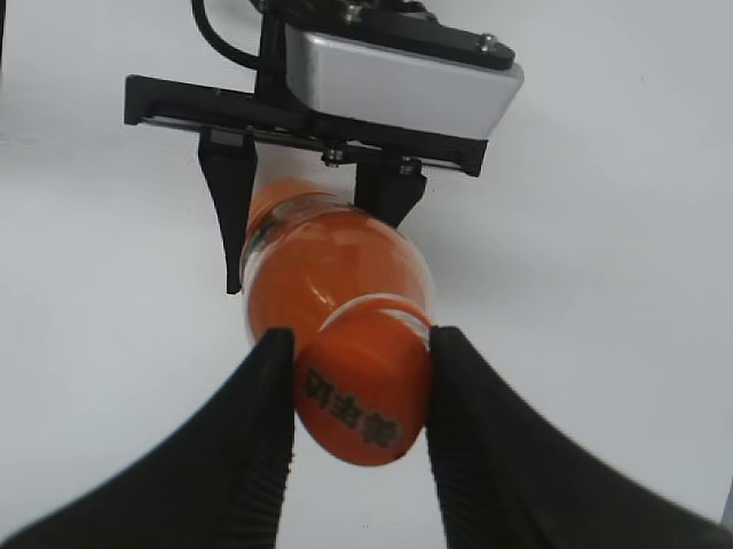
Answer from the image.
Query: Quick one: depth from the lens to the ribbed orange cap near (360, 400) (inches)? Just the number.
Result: 4.0
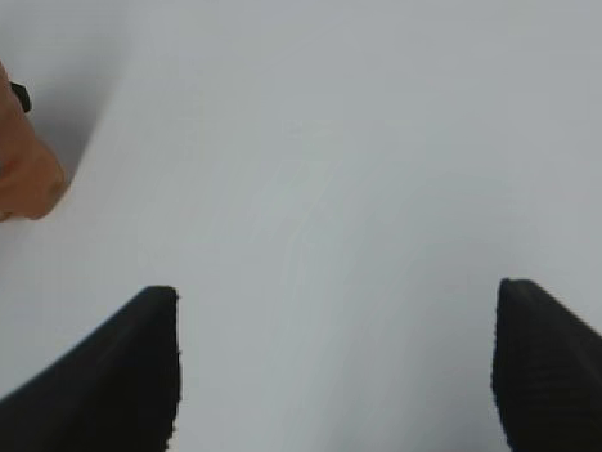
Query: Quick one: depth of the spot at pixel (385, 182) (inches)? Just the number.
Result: 18.9
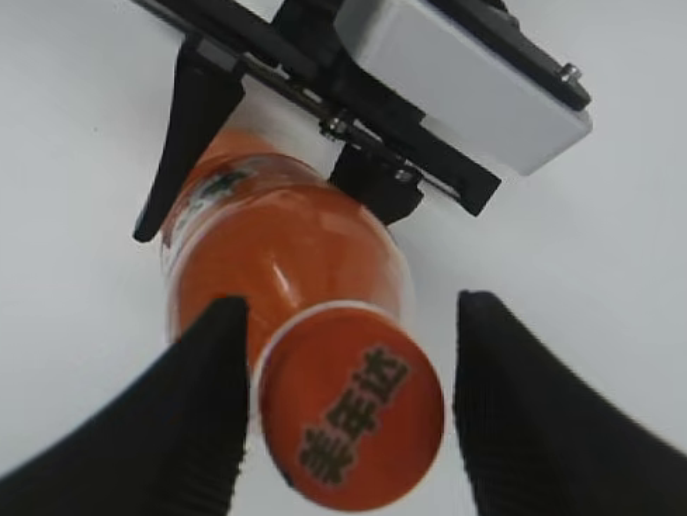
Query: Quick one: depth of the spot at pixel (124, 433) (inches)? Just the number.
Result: 3.2
